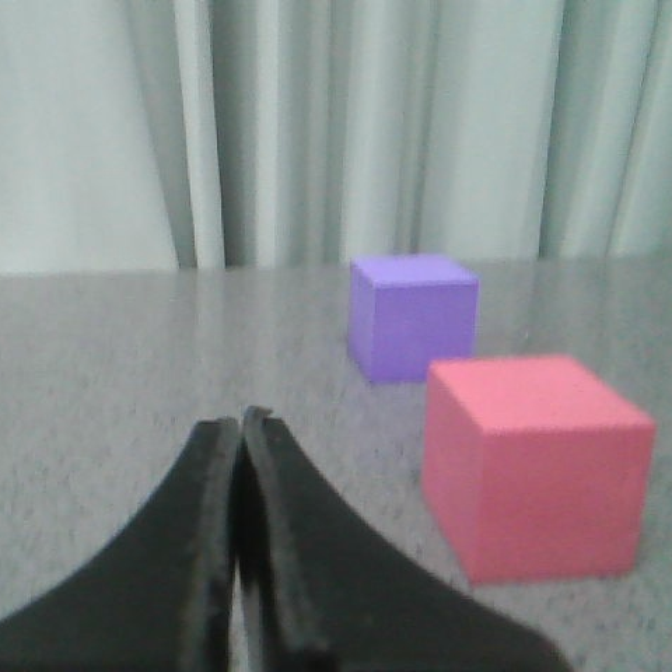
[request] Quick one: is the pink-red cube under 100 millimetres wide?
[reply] yep
